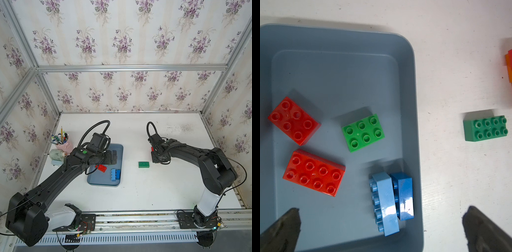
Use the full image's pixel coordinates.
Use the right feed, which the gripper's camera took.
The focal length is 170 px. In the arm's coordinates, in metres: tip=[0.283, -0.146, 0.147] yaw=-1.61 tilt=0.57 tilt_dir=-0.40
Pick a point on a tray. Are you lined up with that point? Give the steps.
Tray: pixel (328, 39)
Going straight down, the gripper lands at: (361, 166)
Error right in the image: about -0.044 m
Error up in the image: about 0.150 m
Image right, in the arm's axes = (cos(yaw), sin(yaw)) = (cos(-1.61), sin(-1.61)) = (-0.039, -0.999)
Image up, in the arm's axes = (-sin(yaw), cos(yaw)) = (0.999, -0.039)
Move = error right * image right + error up * image up = -0.044 * (-0.039, -0.999) + 0.150 * (0.999, -0.039) = (0.152, 0.038) m
New position = tip + move = (0.283, -0.146) + (0.152, 0.038) = (0.435, -0.108) m
Distance to move = sqrt(0.152^2 + 0.038^2) = 0.157 m
Lined up (within 0.02 m)? 0.157 >= 0.02, so no
